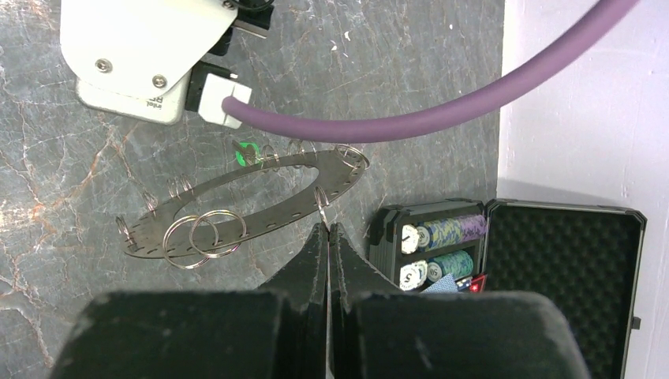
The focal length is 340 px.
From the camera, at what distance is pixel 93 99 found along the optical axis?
0.441 feet

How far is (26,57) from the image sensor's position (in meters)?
0.247

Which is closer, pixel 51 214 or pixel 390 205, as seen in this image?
pixel 51 214

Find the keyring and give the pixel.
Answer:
[244, 225]

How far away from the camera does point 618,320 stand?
1.633 ft

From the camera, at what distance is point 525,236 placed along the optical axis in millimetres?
537

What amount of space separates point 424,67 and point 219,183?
33.2cm

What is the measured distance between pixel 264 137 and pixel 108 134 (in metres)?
0.140

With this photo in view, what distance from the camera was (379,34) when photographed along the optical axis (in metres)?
0.433

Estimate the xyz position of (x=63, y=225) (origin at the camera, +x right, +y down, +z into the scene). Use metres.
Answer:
(-0.216, 0.028, 0.271)

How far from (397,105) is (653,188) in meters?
0.391

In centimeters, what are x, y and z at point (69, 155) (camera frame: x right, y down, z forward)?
(-20.9, -2.7, 26.7)

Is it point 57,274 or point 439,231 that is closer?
point 57,274

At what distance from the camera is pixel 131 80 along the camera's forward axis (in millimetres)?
135

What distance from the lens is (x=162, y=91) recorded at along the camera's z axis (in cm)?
14.0

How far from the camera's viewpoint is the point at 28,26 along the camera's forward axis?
0.245 meters

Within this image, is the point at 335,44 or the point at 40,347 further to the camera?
the point at 335,44

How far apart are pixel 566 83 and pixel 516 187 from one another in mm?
195
